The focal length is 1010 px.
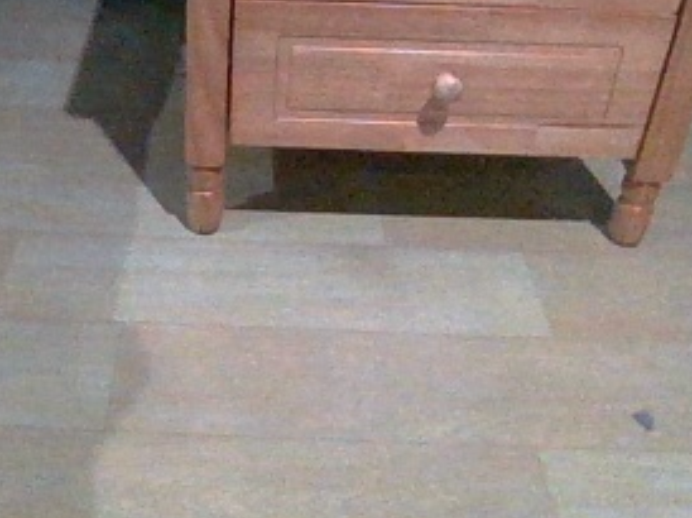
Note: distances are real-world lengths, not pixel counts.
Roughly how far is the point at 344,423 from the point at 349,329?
0.107 meters

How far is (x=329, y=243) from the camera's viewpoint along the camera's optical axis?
0.958m

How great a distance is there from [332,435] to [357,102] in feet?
0.944

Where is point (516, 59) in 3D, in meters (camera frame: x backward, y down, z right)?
(-0.863, -0.169, 0.142)

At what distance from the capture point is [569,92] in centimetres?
88.7

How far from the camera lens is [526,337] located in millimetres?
880

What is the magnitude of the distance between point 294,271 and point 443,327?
0.464ft

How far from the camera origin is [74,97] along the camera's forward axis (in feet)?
3.719

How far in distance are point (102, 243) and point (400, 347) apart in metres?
0.292

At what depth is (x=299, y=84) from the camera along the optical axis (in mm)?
856

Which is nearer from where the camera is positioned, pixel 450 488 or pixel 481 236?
pixel 450 488

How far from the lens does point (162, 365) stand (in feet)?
2.639

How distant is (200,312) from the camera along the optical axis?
2.820 ft

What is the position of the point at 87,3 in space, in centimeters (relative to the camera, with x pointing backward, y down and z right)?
(-133.7, -35.1, -35.6)

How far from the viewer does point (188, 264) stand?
0.912 m

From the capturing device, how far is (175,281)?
2.920 ft

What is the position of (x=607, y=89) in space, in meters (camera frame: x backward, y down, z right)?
(-0.888, -0.147, 0.222)

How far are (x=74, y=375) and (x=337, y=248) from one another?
28.2cm

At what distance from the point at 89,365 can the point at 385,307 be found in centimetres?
25.9
